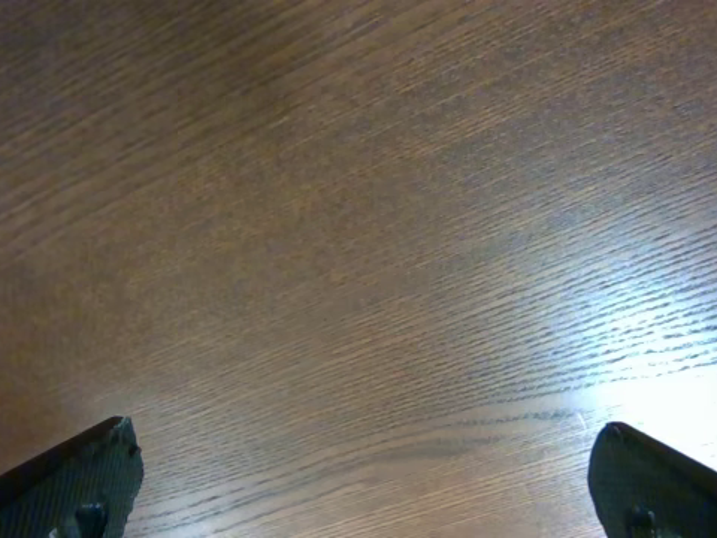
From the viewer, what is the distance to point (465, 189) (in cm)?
19.0

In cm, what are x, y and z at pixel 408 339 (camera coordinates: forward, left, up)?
(21.4, -2.2, -3.1)

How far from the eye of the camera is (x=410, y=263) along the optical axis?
0.662 feet

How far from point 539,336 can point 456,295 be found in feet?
0.137

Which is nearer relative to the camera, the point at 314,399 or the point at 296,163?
the point at 296,163

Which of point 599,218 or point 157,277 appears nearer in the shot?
point 599,218

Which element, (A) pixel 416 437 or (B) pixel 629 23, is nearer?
(B) pixel 629 23

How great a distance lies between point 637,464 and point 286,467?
19.2 centimetres

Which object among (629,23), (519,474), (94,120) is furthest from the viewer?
(519,474)

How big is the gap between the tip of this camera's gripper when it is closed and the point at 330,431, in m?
0.144

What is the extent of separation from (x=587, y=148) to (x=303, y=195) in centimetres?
11.1

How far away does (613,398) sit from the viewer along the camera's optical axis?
0.217m

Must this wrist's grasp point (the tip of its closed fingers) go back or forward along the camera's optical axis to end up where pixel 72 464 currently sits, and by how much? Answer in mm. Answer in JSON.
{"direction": "back", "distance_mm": 21}

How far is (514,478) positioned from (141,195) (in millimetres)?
215

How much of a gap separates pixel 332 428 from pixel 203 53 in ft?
0.559

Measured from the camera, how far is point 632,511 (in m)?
0.081

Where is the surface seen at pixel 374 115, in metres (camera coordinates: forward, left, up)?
(0.183, -0.006, 0.058)

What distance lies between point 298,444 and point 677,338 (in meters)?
0.178

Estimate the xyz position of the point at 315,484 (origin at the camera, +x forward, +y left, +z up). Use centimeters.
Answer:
(24.3, 2.1, -10.8)

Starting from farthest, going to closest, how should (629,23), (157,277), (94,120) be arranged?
(157,277), (94,120), (629,23)

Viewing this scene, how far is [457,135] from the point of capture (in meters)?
0.184

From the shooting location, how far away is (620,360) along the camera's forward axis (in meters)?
0.211

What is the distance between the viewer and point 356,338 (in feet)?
0.705

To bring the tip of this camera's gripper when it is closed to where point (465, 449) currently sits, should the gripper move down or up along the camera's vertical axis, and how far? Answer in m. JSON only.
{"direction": "down", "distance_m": 0.052}

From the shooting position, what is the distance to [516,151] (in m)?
0.184

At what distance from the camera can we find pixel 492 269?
0.201 m

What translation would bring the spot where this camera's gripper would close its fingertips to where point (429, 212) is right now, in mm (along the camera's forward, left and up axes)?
(99, -28, 57)
